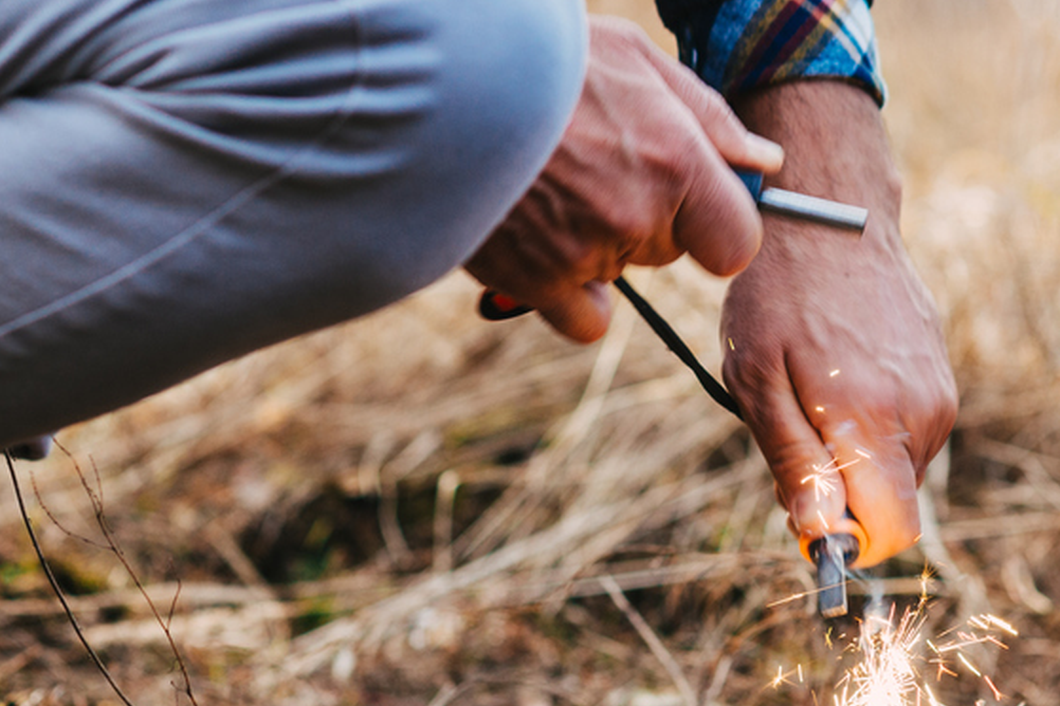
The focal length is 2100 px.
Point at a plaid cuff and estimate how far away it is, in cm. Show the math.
Pixel: (789, 42)
Edges: (687, 48), (873, 37)
Apparent size = √((873 - 687)² + (48 - 37)²) = 186 px
Real size ≈ 8.0 cm
Depth = focal length × real size / apparent size = 2100 × 8.0 / 186 = 90.3 cm
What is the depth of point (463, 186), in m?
0.726
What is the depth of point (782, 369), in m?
0.877
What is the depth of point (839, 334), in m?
0.868
